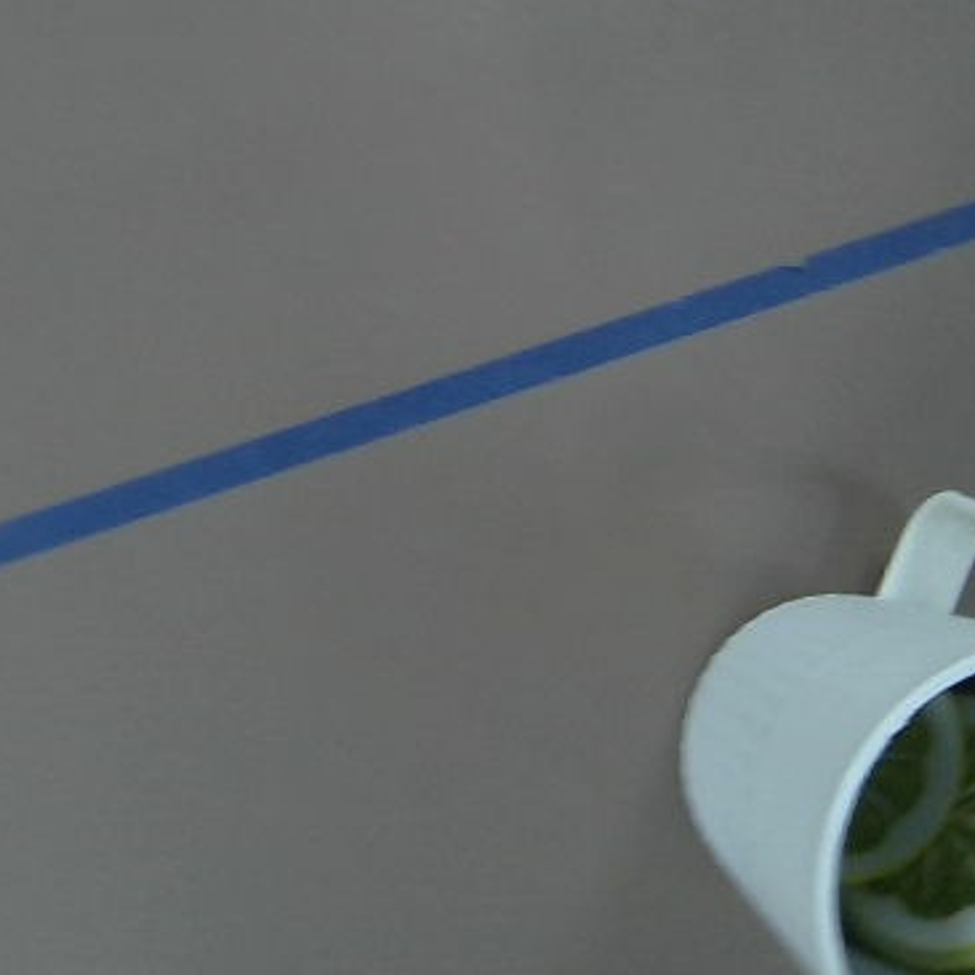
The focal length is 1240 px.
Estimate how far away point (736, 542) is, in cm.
31.7
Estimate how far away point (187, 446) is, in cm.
30.9
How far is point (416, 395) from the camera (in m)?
0.31
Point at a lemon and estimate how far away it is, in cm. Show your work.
Location: (909, 789)
Endpoints: (866, 880), (953, 706)
Size in pixels = √((953 − 866)² + (880 − 706)²) = 195 px
True size ≈ 4.4 cm
Depth = focal length × true size ÷ size in pixels = 1240 × 4.4 ÷ 195 = 28.0 cm
